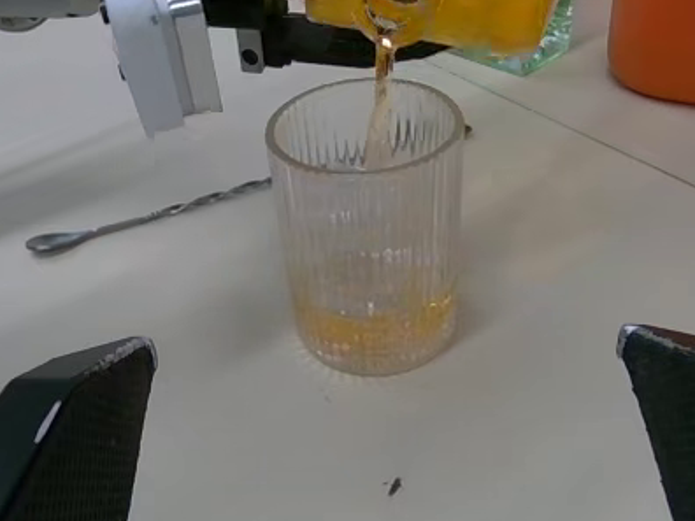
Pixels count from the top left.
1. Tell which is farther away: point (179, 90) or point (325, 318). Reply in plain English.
Comparing how far point (179, 90) and point (325, 318) are from the camera, the farther is point (325, 318).
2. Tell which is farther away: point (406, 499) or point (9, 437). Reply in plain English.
Comparing how far point (406, 499) and point (9, 437) are from the camera, the farther is point (406, 499).
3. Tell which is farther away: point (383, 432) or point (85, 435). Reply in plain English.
Comparing how far point (383, 432) and point (85, 435) are from the camera, the farther is point (383, 432).
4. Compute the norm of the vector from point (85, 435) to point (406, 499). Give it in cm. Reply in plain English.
The vector from point (85, 435) to point (406, 499) has a length of 17.5 cm.
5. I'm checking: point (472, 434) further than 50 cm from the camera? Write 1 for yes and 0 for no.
0
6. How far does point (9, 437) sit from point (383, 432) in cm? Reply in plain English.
The vector from point (383, 432) to point (9, 437) has a length of 19.9 cm.
